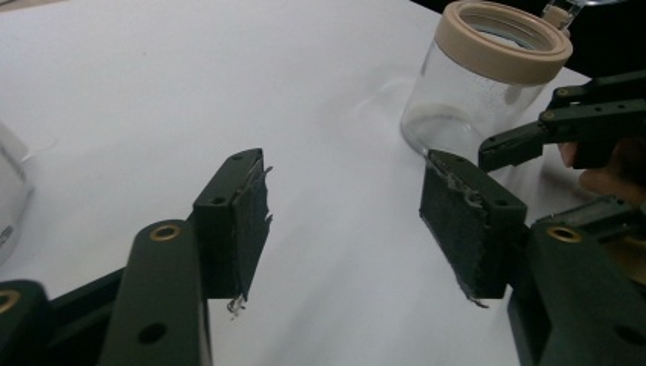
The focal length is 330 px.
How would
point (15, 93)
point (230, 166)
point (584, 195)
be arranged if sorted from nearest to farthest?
point (230, 166) → point (15, 93) → point (584, 195)

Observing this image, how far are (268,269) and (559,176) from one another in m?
0.24

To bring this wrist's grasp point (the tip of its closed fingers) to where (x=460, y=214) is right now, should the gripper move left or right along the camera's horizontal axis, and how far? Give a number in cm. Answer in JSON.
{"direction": "right", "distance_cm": 2.6}

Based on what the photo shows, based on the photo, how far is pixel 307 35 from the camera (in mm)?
352

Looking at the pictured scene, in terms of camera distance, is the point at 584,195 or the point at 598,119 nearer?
the point at 598,119

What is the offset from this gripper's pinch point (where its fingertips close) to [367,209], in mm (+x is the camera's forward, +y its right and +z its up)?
(99, 19, -11)

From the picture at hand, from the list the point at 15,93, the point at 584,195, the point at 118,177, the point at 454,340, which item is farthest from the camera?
the point at 584,195

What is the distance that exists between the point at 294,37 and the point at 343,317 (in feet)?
0.95

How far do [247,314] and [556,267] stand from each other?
13.4 cm

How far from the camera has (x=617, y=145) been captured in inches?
8.11

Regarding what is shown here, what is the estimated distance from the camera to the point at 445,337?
16.5 cm

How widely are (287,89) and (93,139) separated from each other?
0.485 ft

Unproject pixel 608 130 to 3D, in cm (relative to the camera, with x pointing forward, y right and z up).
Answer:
(18.2, 16.0, 2.9)

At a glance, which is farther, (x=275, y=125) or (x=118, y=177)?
(x=275, y=125)

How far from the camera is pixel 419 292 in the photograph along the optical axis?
179 mm

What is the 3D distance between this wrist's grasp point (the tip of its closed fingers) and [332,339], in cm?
8.1

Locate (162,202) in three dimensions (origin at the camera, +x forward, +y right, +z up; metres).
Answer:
(0.192, -0.093, -0.012)

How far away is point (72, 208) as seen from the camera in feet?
0.59

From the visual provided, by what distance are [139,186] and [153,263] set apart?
0.496 feet

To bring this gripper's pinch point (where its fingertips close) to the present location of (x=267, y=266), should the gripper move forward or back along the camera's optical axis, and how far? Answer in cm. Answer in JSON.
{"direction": "forward", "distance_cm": 6.3}

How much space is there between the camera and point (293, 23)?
367mm

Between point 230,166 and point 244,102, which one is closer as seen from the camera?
point 230,166

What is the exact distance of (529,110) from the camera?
318 mm

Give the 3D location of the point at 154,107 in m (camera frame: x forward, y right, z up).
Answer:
(0.244, -0.124, 0.055)

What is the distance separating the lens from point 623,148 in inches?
8.00

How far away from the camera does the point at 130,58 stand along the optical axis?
28.0 centimetres

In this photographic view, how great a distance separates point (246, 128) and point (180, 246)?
0.18m
